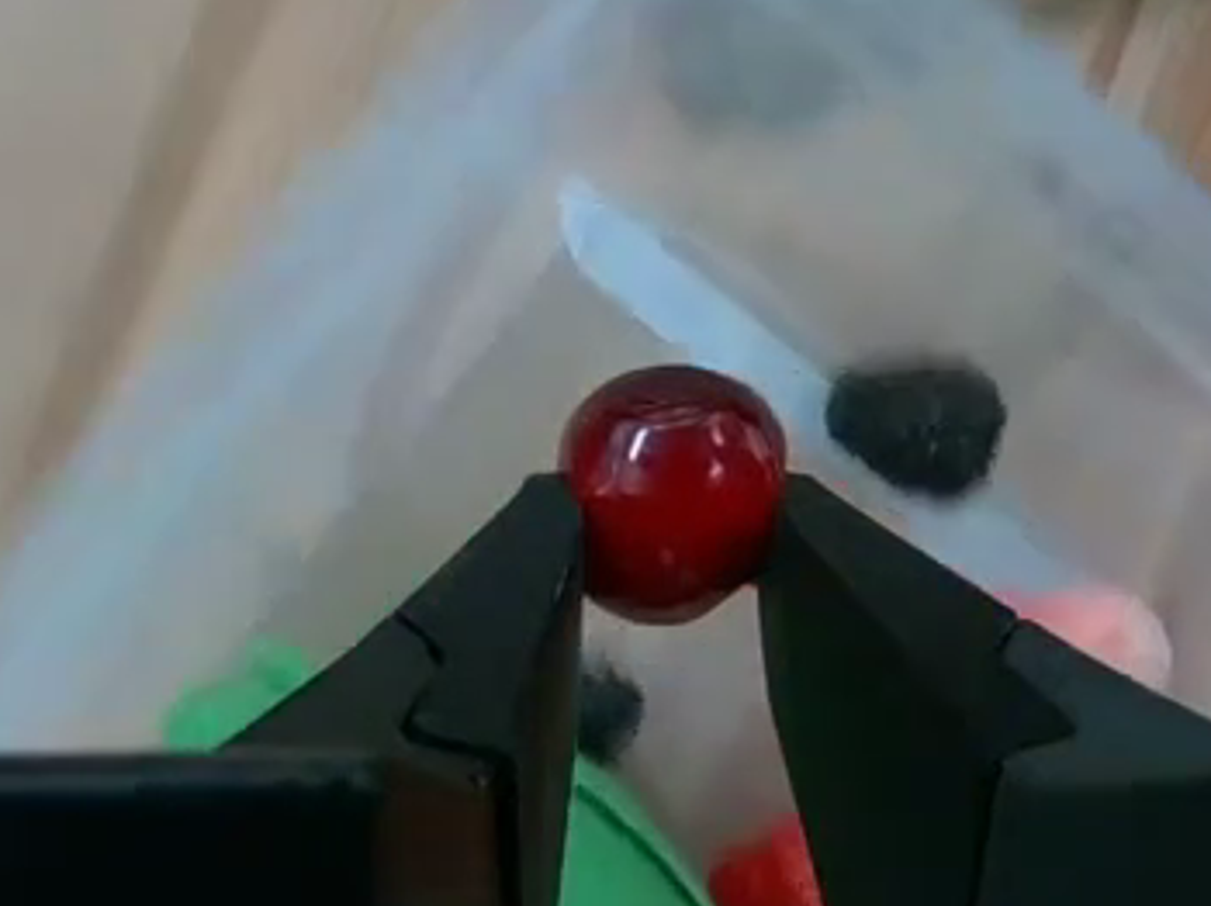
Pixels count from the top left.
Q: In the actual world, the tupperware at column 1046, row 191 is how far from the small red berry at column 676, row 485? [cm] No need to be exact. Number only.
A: 13
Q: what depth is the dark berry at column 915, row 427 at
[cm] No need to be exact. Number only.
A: 17
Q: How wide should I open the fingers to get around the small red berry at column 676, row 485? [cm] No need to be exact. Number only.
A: 2
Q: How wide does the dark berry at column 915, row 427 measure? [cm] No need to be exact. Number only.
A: 3
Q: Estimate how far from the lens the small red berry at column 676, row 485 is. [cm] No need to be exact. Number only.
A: 9
